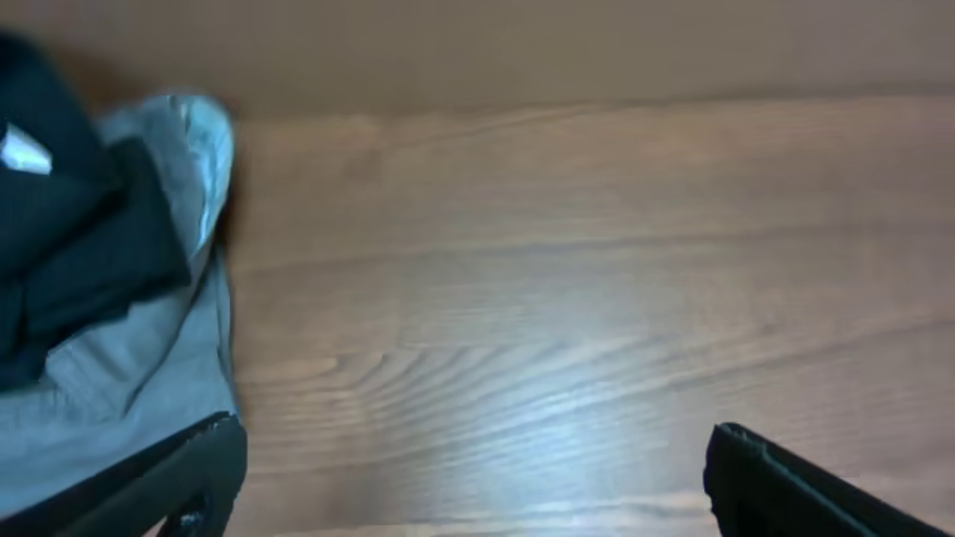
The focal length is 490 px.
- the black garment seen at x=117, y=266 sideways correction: 22.6 cm to the left
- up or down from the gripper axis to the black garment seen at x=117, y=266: down
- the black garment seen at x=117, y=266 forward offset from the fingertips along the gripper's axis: 19.8 cm
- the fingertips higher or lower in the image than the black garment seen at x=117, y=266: lower
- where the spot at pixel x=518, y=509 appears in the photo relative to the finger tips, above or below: below
